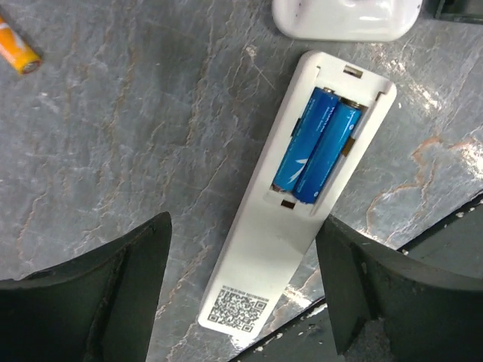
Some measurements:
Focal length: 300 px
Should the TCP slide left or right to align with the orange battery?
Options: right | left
left
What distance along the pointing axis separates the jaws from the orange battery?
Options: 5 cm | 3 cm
3 cm
